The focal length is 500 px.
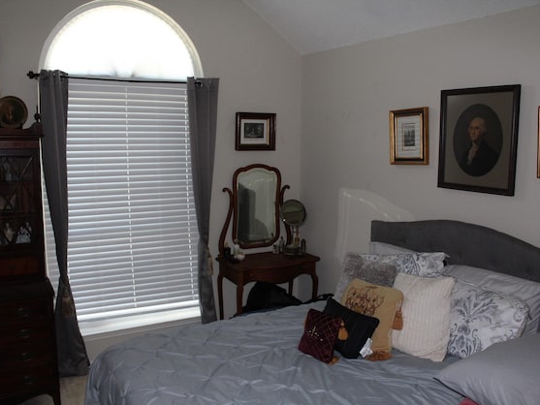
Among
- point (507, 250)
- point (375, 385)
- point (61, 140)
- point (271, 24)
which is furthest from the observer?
point (271, 24)

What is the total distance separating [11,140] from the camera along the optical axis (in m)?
3.03

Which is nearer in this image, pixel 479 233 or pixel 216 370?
pixel 216 370

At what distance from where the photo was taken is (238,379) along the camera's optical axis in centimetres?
231

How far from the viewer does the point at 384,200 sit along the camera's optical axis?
3623mm

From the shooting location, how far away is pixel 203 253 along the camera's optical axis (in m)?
4.04

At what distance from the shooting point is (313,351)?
2520 millimetres

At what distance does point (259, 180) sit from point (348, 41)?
4.41 ft

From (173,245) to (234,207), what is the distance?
23.1 inches

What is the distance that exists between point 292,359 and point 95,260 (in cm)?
196

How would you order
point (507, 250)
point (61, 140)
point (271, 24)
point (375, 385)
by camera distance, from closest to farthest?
point (375, 385)
point (507, 250)
point (61, 140)
point (271, 24)

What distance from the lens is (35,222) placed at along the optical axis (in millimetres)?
3149

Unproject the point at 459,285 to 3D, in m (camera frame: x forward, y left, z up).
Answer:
(2.64, -0.99, -0.44)

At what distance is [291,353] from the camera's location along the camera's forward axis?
2.58 m

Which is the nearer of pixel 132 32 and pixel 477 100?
pixel 477 100

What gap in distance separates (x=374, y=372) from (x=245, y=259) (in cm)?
194

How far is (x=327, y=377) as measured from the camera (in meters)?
2.32

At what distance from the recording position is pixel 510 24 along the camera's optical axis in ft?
8.90

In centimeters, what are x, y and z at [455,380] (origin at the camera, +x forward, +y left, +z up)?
(203, -75, -72)

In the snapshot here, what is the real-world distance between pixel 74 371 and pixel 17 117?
1.81m

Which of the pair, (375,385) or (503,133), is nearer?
(375,385)

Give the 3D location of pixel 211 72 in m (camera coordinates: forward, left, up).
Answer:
(4.03, 0.47, 1.05)

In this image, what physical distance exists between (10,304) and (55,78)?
1.50m
